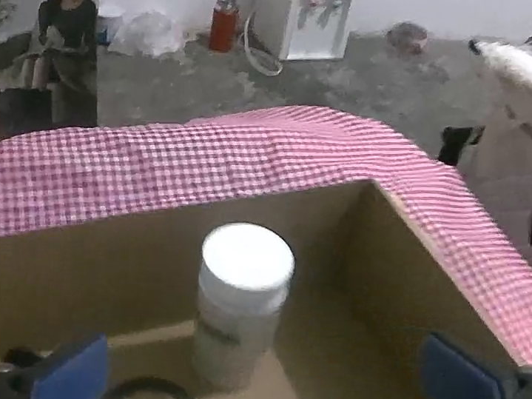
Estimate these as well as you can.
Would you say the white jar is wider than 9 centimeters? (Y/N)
N

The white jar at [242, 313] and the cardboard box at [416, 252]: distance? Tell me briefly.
Best guess: 12.0 centimeters.

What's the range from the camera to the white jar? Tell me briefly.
About 30.6 centimeters from the camera.

